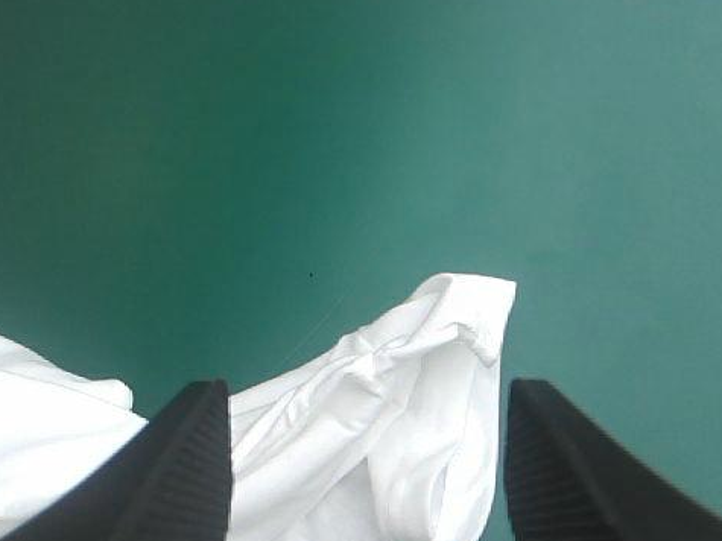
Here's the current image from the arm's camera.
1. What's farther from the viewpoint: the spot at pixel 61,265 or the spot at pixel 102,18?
spot at pixel 102,18
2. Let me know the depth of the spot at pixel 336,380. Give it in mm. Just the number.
309
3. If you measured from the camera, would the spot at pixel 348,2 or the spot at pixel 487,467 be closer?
spot at pixel 487,467
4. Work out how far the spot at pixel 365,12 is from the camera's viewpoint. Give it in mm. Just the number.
459
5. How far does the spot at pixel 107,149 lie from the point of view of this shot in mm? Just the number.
429
